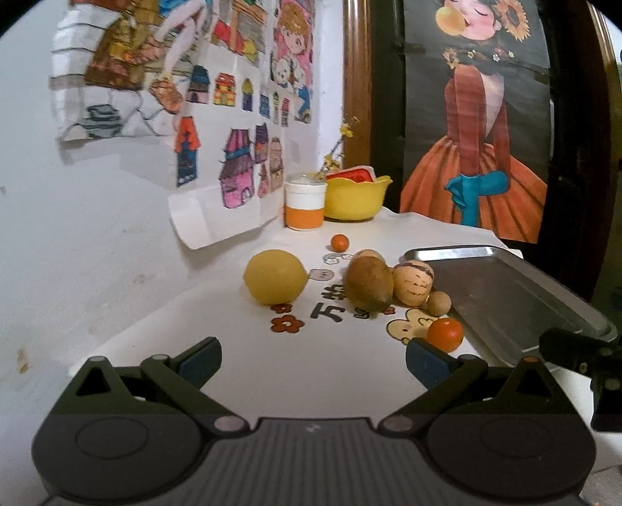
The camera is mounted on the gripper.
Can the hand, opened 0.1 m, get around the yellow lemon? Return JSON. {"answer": true}
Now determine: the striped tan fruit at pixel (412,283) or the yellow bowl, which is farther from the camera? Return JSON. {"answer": "yellow bowl"}
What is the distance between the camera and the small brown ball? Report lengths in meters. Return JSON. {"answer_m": 0.276}
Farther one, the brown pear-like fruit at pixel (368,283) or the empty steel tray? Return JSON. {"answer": "empty steel tray"}
